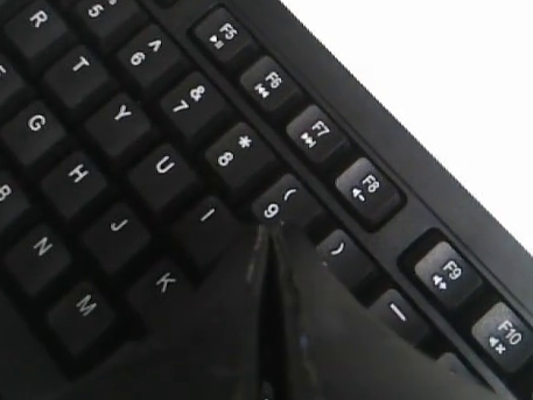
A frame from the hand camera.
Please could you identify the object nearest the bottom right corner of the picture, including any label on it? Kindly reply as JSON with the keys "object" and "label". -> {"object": "keyboard key", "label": "F10"}
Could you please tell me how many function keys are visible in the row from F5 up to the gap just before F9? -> Four keys
Forward distance along the gripper's pointing direction, fingertips to the keyboard at pixel 65,88? Give it in centimetres. Answer in a sentence. -> Ignoring sideways offset, the keyboard at pixel 65,88 is ahead of the fingertips along the approach axis by 5.3 centimetres.
Should the end effector go left or right so it's aligned with the keyboard at pixel 65,88? Tell me briefly. -> The keyboard at pixel 65,88 lies to the gripper's left.
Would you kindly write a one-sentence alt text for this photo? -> A close-up, angled view of a black computer keyboard with white lettering against a white background, with a dark, blurry gripper at the bottom.
